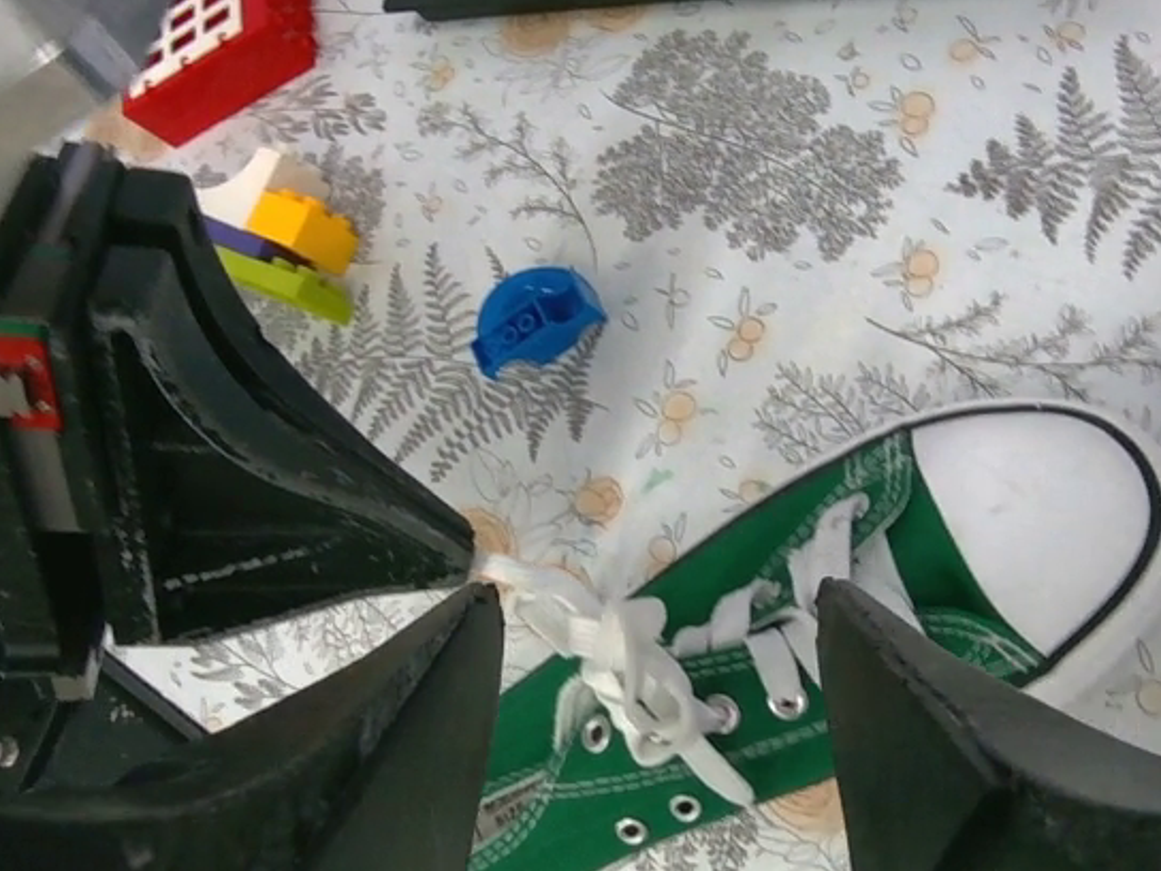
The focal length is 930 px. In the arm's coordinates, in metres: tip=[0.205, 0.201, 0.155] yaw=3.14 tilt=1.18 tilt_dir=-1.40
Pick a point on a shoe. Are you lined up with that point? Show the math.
Shoe: at (995, 515)
Spot straight below the gripper: (861, 668)
Offset right in the image ≈ 0.046 m
Offset up in the image ≈ 0.034 m
Image right, in the arm's axes = (cos(yaw), sin(yaw)) = (cos(3.14), sin(3.14)) = (-1.000, 0.002)
Image up, in the arm's axes = (-sin(yaw), cos(yaw)) = (-0.002, -1.000)
Move = offset right × image right + offset up × image up = 0.046 × (-1.000, 0.002) + 0.034 × (-0.002, -1.000) = (-0.046, -0.034) m
Goal = tip + move = (0.205, 0.201) + (-0.046, -0.034) = (0.159, 0.167) m
Length of the move = √((-0.046)² + (-0.034)²) = 0.057 m
Lined up (within 0.02 m)? 0.057 ≥ 0.02, so no
